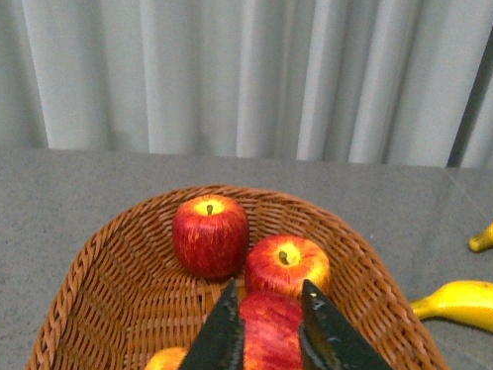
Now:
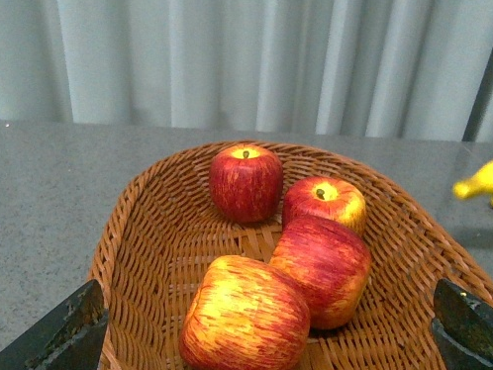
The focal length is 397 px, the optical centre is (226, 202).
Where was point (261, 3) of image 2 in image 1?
[238, 29]
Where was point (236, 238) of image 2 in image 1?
[199, 296]
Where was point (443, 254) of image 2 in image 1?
[403, 334]
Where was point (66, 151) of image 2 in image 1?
[38, 184]
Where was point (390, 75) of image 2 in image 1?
[372, 101]
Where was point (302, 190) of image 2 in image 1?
[264, 253]
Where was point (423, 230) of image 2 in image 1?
[386, 301]
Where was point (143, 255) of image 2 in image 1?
[95, 327]
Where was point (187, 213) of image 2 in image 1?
[151, 265]
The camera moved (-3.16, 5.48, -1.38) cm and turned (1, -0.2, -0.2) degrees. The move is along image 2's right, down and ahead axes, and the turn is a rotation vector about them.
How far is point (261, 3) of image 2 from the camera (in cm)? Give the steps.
In image 1: (238, 29)
Lens distortion: small
Corrected for the turn = (238, 29) rotated by (-1, 0.2, 0.2) degrees = (240, 37)
Disparity in y = 37 - 3 = 34 px
Pixels from centre = 37 - 202 = -165 px
Depth = (focal length * move down - pixels from centre * move ahead) / disparity = (397 * 5.48 - (-165) * (-1.38)) / 34 = (2175.56 - 227.7) / 34 = 1947.86 / 34 = 57.3 cm
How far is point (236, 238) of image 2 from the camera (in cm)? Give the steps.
In image 1: (199, 296)
Lens distortion: small
Corrected for the turn = (199, 296) rotated by (-1, 0.2, 0.2) degrees = (200, 303)
Disparity in y = 303 - 238 = 65 px
Pixels from centre = 303 - 202 = 101 px
Depth = (focal length * move down - pixels from centre * move ahead) / disparity = (397 * 5.48 - 101 * (-1.38)) / 65 = (2175.56 - (-139.38)) / 65 = 2314.94 / 65 = 35.6 cm
